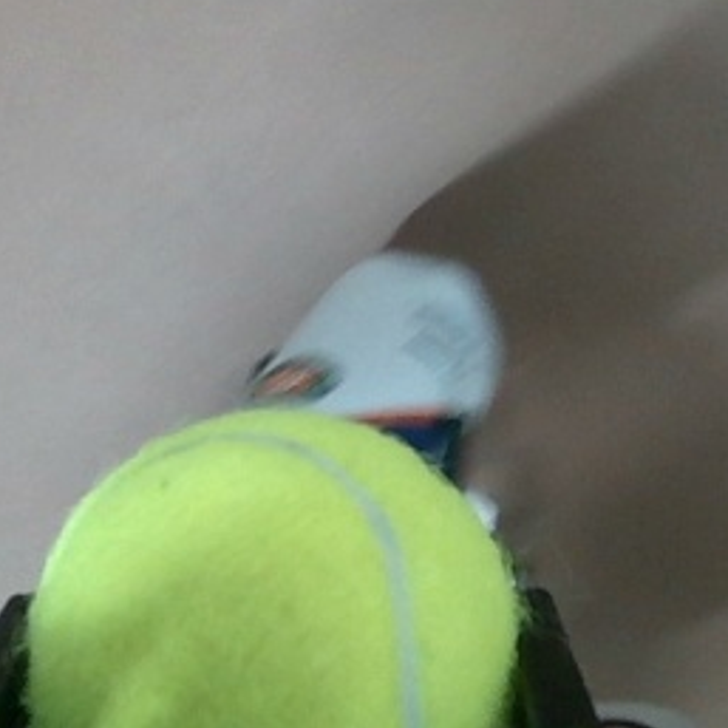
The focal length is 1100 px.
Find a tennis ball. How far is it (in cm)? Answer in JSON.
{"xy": [279, 613], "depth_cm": 12.8}
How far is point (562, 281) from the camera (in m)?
0.421
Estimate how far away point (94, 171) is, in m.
0.466
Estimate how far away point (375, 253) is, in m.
0.440
